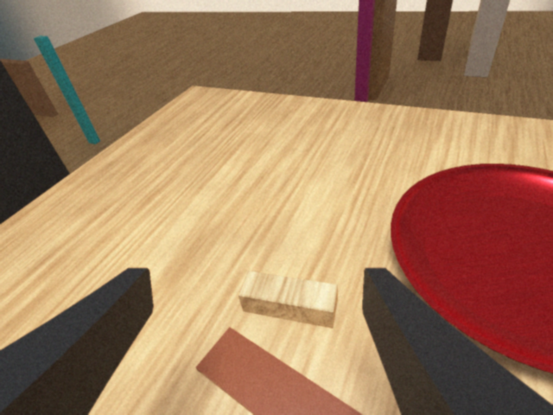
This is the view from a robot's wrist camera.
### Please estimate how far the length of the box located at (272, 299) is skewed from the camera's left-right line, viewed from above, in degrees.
15°

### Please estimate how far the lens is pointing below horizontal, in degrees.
41°

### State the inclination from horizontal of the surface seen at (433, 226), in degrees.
2°

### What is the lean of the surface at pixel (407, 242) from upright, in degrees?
60°

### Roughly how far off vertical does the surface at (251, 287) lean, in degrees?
90°

